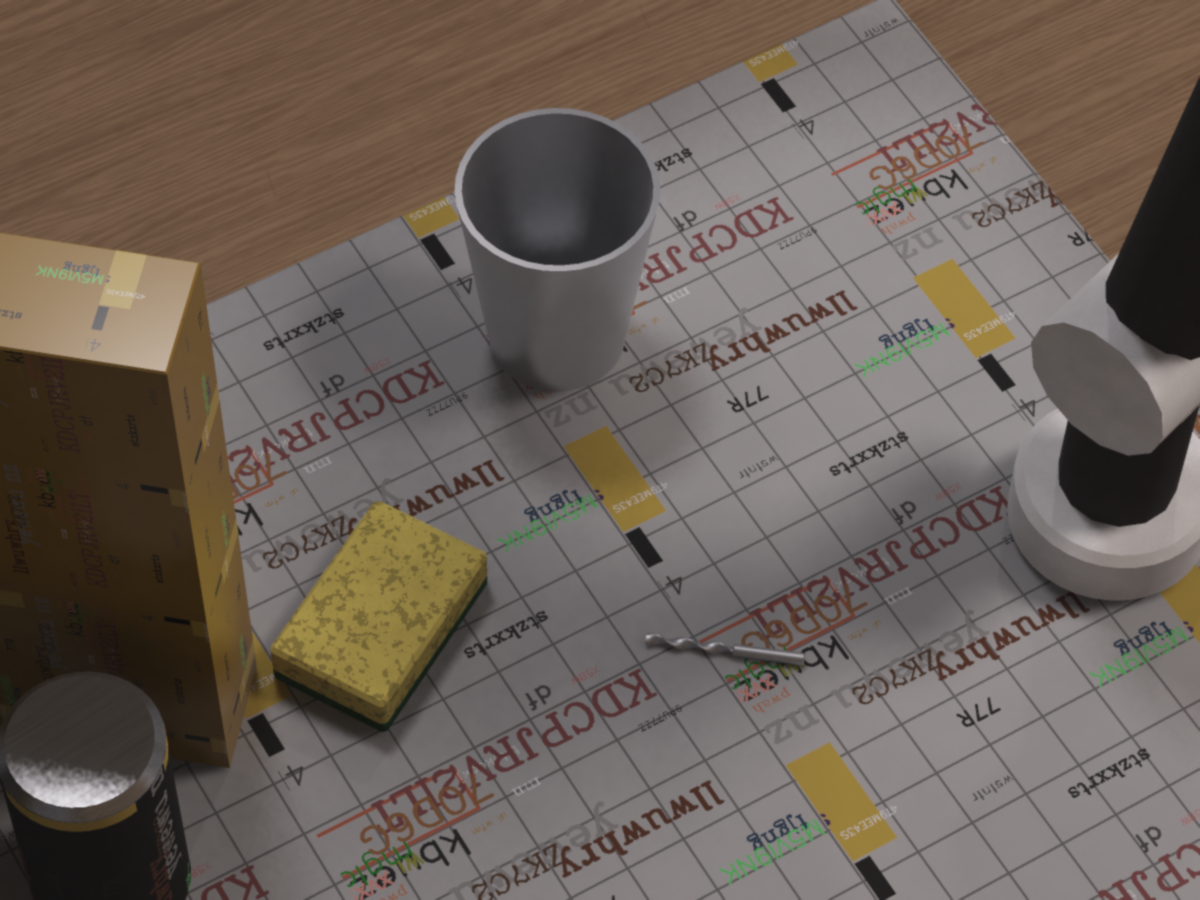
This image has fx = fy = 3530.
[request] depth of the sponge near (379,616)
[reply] 5.0 feet.
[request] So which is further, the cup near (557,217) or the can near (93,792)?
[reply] That would be the cup.
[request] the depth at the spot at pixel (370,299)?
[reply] Estimated at 5.4 feet.
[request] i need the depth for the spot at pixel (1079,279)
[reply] It's about 5.4 feet away.
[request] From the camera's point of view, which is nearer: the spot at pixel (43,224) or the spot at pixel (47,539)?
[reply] The spot at pixel (47,539) is closest.
